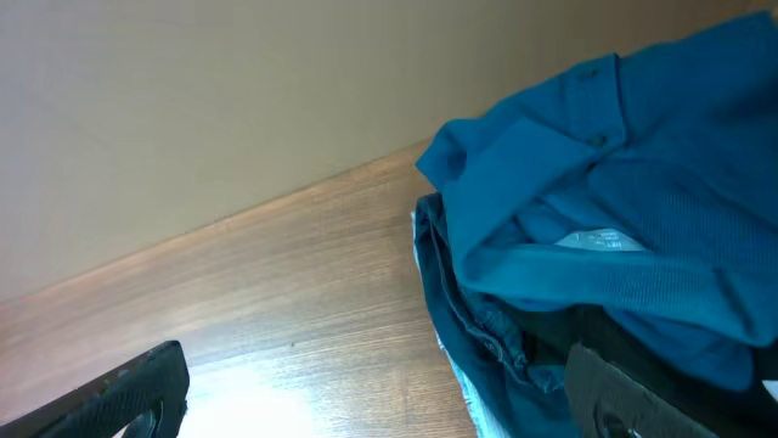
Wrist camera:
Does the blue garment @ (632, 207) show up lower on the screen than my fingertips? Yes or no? no
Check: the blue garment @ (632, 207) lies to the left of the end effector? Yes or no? no
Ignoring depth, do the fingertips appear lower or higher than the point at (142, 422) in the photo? higher
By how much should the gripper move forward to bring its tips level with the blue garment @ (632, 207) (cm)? 13.9 centimeters
